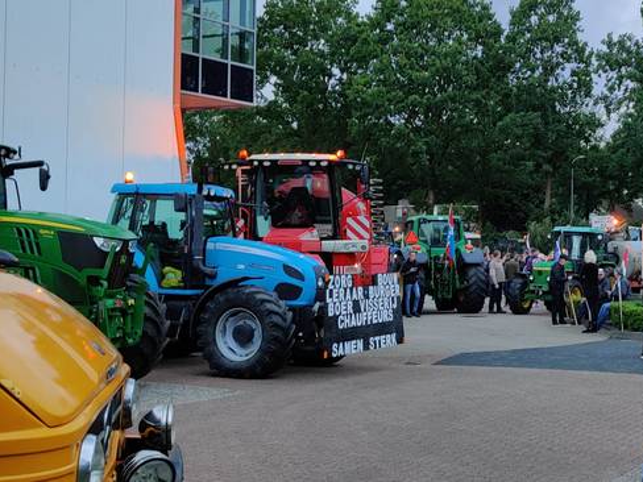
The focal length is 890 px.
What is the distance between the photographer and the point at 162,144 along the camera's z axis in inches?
984

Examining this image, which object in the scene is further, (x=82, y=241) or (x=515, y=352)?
(x=515, y=352)

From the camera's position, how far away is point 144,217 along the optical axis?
1254 cm

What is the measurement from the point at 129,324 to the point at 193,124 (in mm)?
50094

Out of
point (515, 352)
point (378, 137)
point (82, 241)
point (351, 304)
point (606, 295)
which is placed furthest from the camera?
point (378, 137)

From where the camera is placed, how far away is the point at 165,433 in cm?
382

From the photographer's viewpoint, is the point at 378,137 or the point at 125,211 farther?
the point at 378,137

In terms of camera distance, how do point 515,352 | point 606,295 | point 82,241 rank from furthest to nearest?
point 606,295
point 515,352
point 82,241

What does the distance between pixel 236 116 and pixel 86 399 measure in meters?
50.6

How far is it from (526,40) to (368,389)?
45110 mm

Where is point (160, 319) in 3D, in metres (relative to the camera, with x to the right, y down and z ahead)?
(-1.88, 0.91, 10.38)

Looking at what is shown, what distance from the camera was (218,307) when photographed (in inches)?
463

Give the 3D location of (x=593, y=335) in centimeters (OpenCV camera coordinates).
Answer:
(586, 203, 1925)

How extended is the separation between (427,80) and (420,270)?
84.1ft

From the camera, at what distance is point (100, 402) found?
9.40 feet

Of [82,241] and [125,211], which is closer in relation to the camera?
[82,241]

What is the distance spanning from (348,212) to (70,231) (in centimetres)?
602

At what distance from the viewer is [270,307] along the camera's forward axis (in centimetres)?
1133

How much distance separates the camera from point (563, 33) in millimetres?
52844

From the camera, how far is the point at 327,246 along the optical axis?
13.9m

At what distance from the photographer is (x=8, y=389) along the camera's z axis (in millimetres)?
2371

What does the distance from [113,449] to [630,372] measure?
11.3 m

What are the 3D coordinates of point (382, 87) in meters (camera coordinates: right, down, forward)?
(3.26, -8.17, 47.53)
